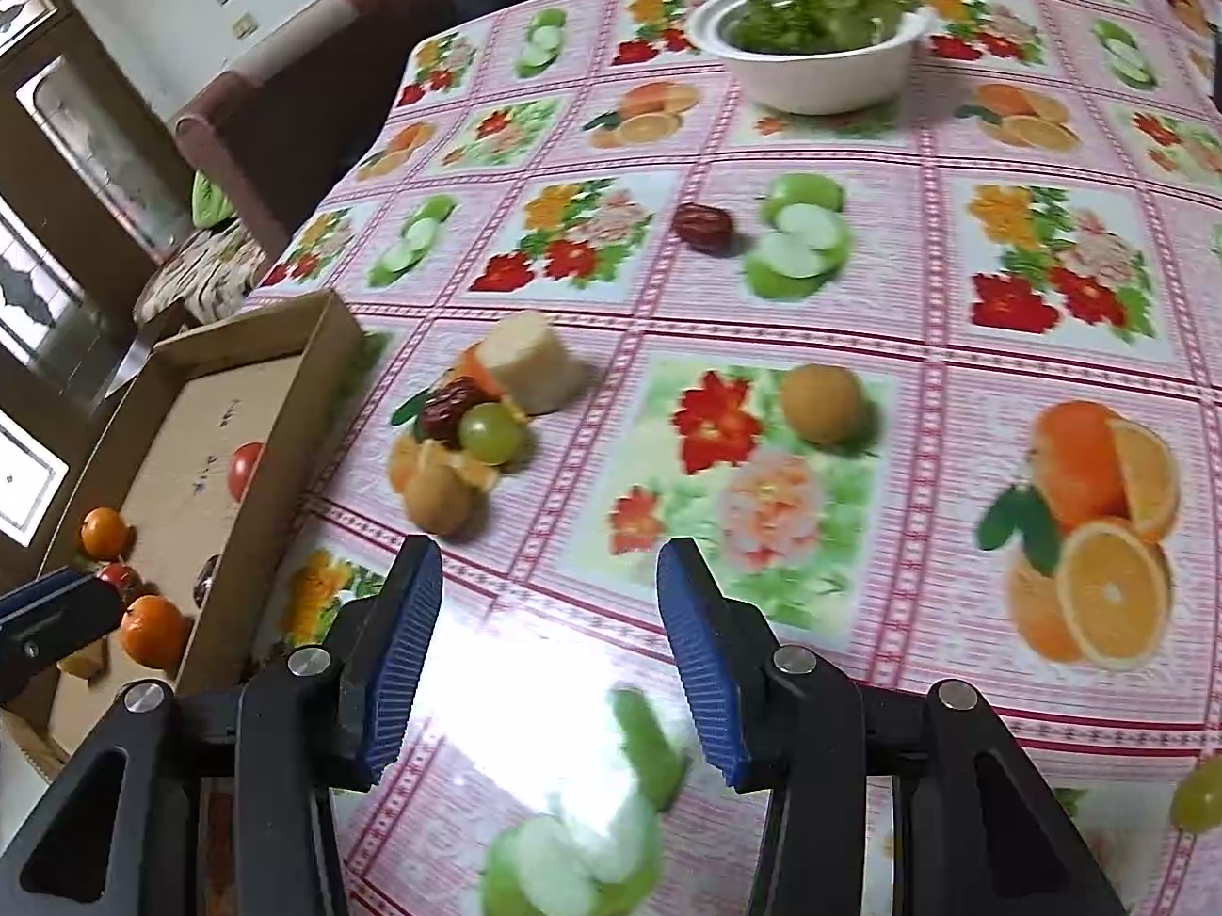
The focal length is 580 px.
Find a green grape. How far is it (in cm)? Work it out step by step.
Location: (489, 430)
Edge pixels: (467, 411), (513, 457)
Size in the image = √((513 - 467)² + (457 - 411)²) = 65 px
True size ≈ 2.5 cm
Distance = focal length · true size / size in the image = 580 · 2.5 / 65 = 22.3 cm
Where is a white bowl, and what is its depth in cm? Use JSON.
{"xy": [839, 82], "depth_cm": 23.9}
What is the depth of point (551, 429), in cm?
22.8
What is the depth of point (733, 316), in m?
0.22
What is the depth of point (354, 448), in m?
0.27
